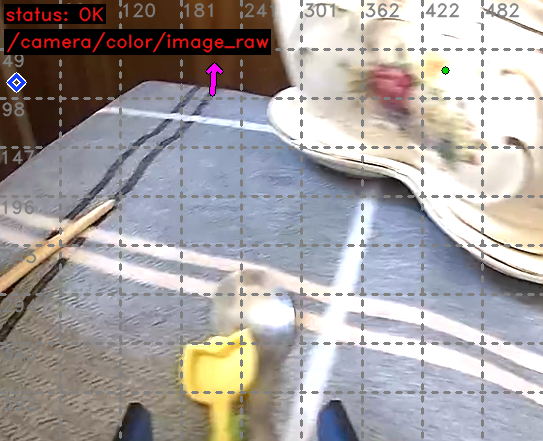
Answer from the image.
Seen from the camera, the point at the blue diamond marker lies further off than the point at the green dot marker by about 39 cm.
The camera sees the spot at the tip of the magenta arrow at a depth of 51 cm.
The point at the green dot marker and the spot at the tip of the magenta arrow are 40 cm apart.
